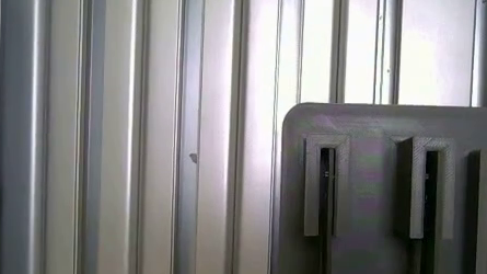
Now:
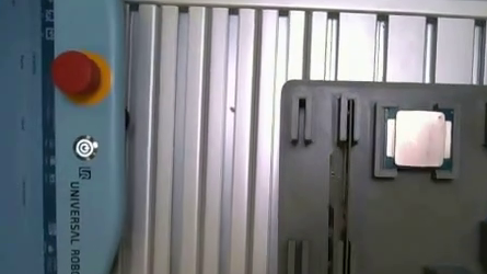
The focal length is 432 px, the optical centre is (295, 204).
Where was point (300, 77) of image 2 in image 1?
[325, 94]
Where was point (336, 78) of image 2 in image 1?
[395, 97]
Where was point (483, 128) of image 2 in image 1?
out of view
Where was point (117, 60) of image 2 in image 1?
out of view
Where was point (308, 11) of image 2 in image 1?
out of view
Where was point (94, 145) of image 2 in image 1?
out of view
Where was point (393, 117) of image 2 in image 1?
out of view
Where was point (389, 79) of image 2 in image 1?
out of view
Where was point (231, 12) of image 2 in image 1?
out of view
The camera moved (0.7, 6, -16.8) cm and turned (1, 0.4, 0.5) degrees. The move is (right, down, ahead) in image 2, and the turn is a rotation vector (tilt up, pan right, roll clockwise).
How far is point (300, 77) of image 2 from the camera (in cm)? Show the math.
In image 1: (325, 94)
Lens distortion: small
With the camera's turn undone = (325, 94) rotated by (-1, -0.4, -0.5) degrees = (321, 102)
Shift in y = 102 − 77 = 25 px
Pixels from centre = 102 − 204 = -102 px
Depth = (focal length × move down − pixels from centre × move ahead) / shift = (432 × 6 − (-102) × (-16.8)) / 25 = (2592 − 1713.6) / 25 = 878.4 / 25 = 35.1 cm
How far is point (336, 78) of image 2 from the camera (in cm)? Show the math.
In image 1: (395, 97)
Lens distortion: small
With the camera's turn undone = (395, 97) rotated by (-1, -0.4, -0.5) degrees = (391, 104)
Shift in x = 391 − 336 = 55 px
Pixels from centre = 391 − 295 = 96 px
Depth = (focal length × move right − pixels from centre × move ahead) / shift = (432 × 0.7 − 96 × (-16.8)) / 55 = (302.4 − (-1612.8)) / 55 = 1915.2 / 55 = 34.8 cm
